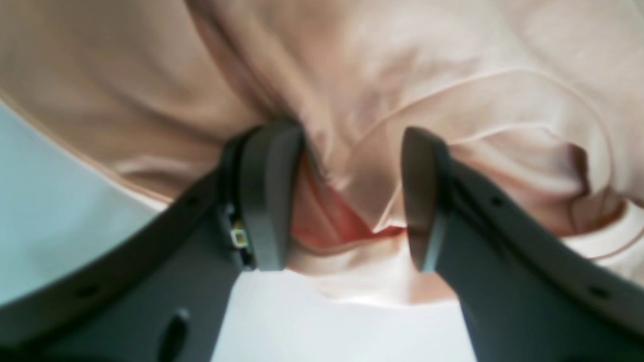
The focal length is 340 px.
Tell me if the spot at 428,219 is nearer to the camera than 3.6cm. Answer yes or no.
no
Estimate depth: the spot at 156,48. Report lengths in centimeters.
The depth is 11.2cm.
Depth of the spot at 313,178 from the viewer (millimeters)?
Roughly 121mm from the viewpoint.
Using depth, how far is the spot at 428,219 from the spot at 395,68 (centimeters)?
About 5.5cm.
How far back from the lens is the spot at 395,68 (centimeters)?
I'd say 11.4cm.
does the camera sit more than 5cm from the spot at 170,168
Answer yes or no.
yes
